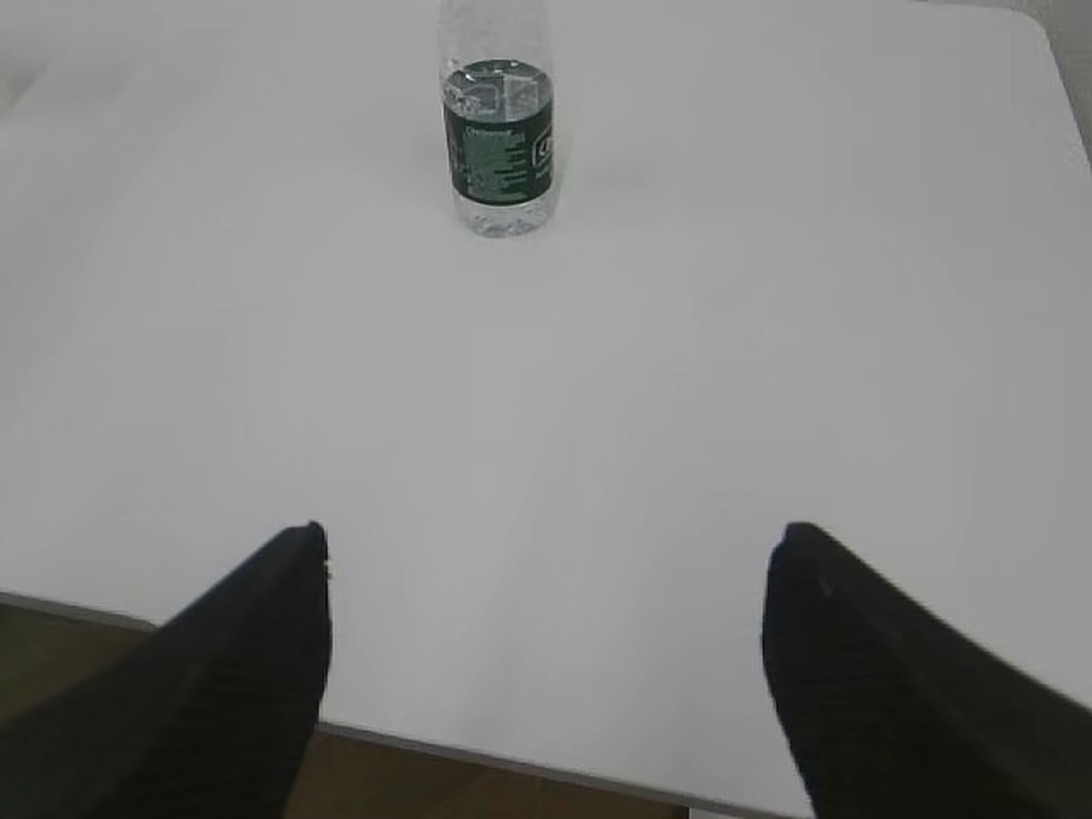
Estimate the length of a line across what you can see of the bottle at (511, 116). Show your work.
Real size ≈ 5.5 cm
Opposite edges: (446, 119), (551, 115)
Size in pixels = √((551 - 446)² + (119 - 115)²) = 105 px
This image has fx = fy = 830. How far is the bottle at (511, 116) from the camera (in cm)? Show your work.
Depth = focal length · real size / size in pixels = 830 · 5.5 / 105 = 43.5 cm
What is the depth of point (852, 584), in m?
0.096
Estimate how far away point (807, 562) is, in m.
0.102
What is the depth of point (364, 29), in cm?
62.1
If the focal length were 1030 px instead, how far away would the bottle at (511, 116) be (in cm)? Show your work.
Depth = focal length · real size / size in pixels = 1030 · 5.5 / 105 = 54.0 cm
